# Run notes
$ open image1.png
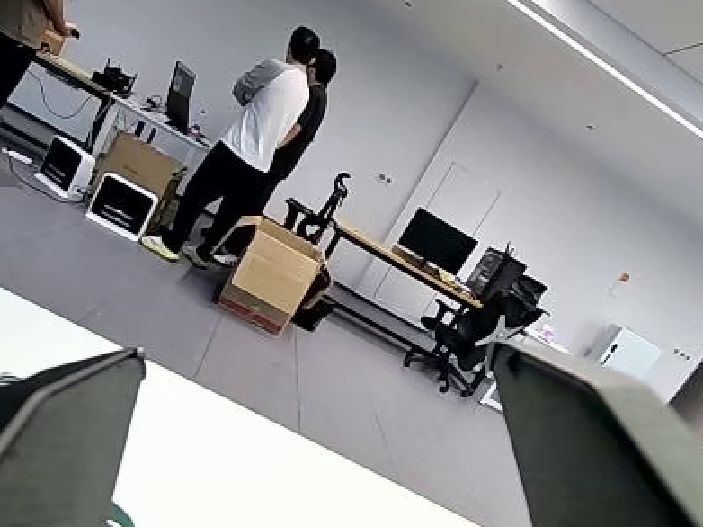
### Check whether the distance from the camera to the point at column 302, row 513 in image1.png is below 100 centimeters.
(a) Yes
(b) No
(a)

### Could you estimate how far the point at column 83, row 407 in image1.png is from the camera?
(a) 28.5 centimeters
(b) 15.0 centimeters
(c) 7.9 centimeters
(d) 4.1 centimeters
(c)

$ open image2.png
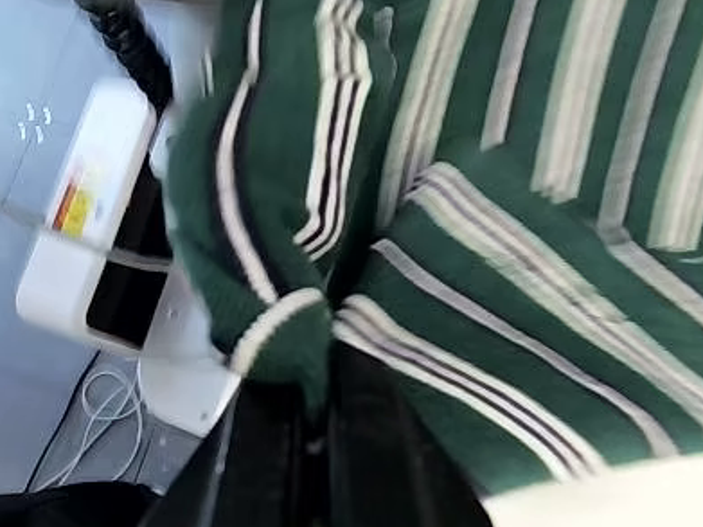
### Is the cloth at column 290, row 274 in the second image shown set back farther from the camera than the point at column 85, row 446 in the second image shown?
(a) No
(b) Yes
(a)

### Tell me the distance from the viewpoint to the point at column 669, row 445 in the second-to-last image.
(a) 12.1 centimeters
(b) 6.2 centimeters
(b)

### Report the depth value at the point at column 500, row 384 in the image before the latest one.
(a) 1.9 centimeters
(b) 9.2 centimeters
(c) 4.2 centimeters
(b)

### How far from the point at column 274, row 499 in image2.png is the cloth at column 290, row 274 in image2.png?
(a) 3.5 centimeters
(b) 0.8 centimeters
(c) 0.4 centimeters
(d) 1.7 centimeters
(a)

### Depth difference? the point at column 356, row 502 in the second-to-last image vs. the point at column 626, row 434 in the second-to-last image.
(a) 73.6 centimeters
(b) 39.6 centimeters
(b)

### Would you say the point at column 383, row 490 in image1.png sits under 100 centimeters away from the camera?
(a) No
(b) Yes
(b)

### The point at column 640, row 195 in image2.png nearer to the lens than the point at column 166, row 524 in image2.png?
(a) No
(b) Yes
(a)

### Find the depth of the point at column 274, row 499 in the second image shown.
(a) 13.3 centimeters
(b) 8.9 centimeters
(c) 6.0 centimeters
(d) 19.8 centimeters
(c)

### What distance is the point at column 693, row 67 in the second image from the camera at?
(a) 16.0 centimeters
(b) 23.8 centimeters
(a)

